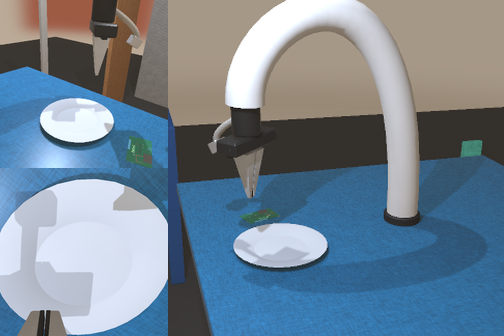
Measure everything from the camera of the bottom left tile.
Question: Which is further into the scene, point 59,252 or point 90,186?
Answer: point 59,252

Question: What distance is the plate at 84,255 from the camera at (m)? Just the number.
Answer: 0.234

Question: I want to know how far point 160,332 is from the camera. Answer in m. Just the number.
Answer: 0.319

